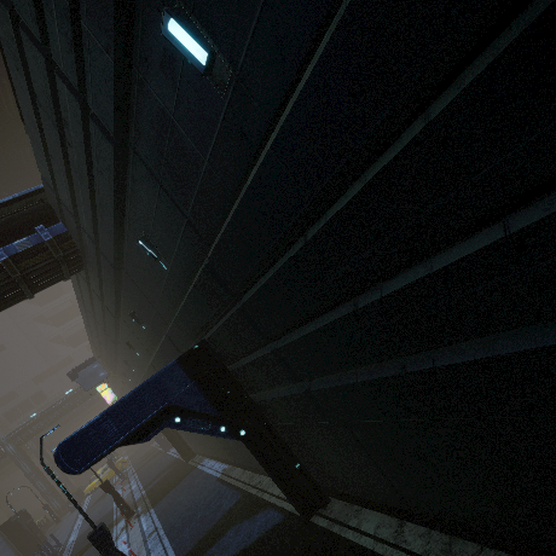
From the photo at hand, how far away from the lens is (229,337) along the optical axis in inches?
316

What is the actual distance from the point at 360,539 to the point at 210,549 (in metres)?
6.25

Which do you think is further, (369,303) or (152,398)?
(152,398)

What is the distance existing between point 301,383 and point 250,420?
2.65 m

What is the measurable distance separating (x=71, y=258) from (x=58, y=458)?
27.8ft

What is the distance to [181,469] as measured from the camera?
2402 centimetres

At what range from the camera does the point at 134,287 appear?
12.5 meters

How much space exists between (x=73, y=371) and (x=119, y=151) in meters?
32.3

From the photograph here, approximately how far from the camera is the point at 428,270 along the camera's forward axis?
10.8 feet

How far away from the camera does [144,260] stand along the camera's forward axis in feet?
33.4

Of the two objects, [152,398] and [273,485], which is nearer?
[152,398]

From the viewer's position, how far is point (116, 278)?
13.0 meters

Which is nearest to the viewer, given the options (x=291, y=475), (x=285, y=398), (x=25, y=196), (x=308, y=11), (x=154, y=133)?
(x=308, y=11)

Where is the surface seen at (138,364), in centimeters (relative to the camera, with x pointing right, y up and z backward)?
(-762, -487, -2209)

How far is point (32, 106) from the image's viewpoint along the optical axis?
9223mm

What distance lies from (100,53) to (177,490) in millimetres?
20558

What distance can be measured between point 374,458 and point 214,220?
4.90 m

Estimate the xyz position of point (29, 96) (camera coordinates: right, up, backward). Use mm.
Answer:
(-5162, 3790, -8924)

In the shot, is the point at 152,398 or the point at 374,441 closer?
the point at 374,441

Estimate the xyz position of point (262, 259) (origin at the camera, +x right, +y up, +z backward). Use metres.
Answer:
(-0.18, 0.24, -5.34)

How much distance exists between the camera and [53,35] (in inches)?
252

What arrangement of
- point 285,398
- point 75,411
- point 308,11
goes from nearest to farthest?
point 308,11
point 285,398
point 75,411

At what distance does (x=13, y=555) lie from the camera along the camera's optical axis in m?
27.9
